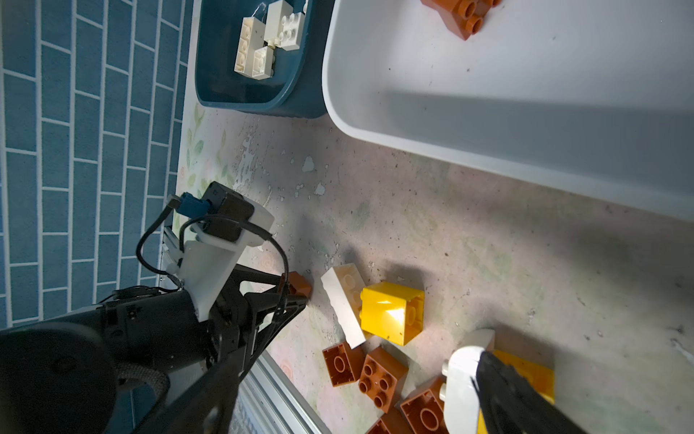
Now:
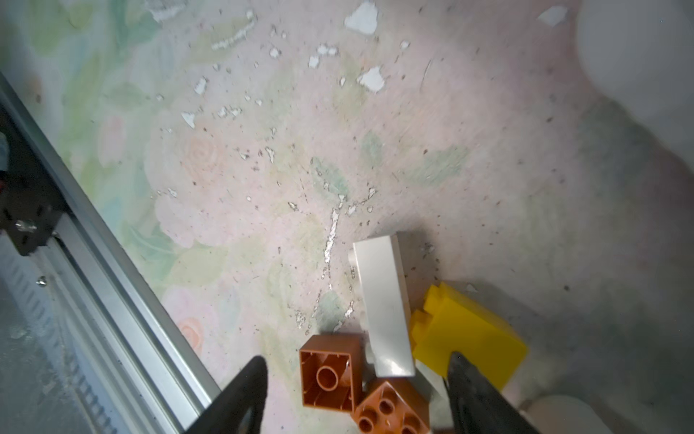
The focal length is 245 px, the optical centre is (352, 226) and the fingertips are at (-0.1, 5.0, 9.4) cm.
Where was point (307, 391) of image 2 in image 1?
[333, 376]
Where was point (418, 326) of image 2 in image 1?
[360, 311]
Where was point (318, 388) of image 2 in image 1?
[337, 371]
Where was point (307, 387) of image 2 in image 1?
[332, 373]
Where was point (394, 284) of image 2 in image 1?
[345, 298]
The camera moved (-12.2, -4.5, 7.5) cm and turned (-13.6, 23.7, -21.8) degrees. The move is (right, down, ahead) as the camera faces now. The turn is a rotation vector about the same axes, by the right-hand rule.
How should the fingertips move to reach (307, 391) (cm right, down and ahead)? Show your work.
In image 1: (333, 376)
Lens distortion: small
Corrected for the turn = (333, 376) rotated by (13.6, -23.7, 21.8) degrees = (182, 285)
Shift in x = 182 - 307 = -125 px
Pixels from centre = 182 - 352 = -170 px
Depth = (focal length * move right - pixels from centre * move ahead) / shift = (245 * (-12.2) - (-170) * 7.5) / (-125) = (-2989 - (-1275)) / (-125) = -1714 / (-125) = 13.7 cm
Right of the camera: about -2.5 cm
Down from the camera: about 8.6 cm
Offset = (right, down, depth) - fingertips = (-2.5, 8.6, 13.7) - (-0.1, 5.0, 9.4) = (-2.4, 3.6, 4.3) cm
Between the fingers? no
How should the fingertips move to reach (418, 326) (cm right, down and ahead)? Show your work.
In image 1: (360, 311)
Lens distortion: small
Corrected for the turn = (360, 311) rotated by (13.6, -23.7, 21.8) degrees = (235, 232)
Shift in x = 235 - 418 = -183 px
Pixels from centre = 235 - 352 = -117 px
Depth = (focal length * move right - pixels from centre * move ahead) / shift = (245 * (-12.2) - (-117) * 7.5) / (-183) = (-2989 - (-877.5)) / (-183) = -2111.5 / (-183) = 11.5 cm
Right of the camera: about 3.1 cm
Down from the camera: about 4.4 cm
Offset = (right, down, depth) - fingertips = (3.1, 4.4, 11.5) - (-0.1, 5.0, 9.4) = (3.2, -0.6, 2.1) cm
Between the fingers? no
